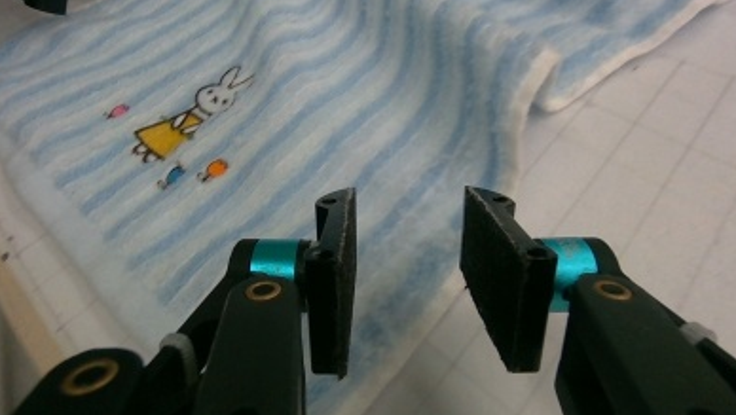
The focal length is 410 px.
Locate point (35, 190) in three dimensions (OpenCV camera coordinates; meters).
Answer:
(-0.130, -0.007, 0.159)

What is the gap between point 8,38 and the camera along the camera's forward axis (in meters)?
0.222

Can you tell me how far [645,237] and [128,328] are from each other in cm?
16.3

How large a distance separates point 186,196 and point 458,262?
0.100 meters

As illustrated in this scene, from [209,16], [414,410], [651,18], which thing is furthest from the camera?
[209,16]

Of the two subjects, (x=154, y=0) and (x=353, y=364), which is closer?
(x=353, y=364)

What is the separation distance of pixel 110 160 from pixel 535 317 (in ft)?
0.547

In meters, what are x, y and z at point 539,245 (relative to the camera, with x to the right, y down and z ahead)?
(0.031, 0.007, 0.074)

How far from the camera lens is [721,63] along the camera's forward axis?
17.3cm

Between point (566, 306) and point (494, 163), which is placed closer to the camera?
point (566, 306)

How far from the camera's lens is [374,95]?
175 mm

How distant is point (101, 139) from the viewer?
17.2cm

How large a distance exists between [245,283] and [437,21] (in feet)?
0.508

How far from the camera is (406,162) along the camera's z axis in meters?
0.153

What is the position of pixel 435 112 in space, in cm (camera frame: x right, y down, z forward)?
(2.7, -3.8, 16.7)

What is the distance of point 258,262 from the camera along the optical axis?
7.8 cm

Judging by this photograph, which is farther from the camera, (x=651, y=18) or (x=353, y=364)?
(x=651, y=18)

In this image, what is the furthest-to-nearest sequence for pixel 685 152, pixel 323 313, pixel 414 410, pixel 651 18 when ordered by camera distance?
pixel 651 18 > pixel 685 152 > pixel 414 410 > pixel 323 313

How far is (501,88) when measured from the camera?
6.30 inches

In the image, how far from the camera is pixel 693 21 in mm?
190

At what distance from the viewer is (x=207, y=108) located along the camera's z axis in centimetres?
17.8

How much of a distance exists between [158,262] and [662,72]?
0.210 m
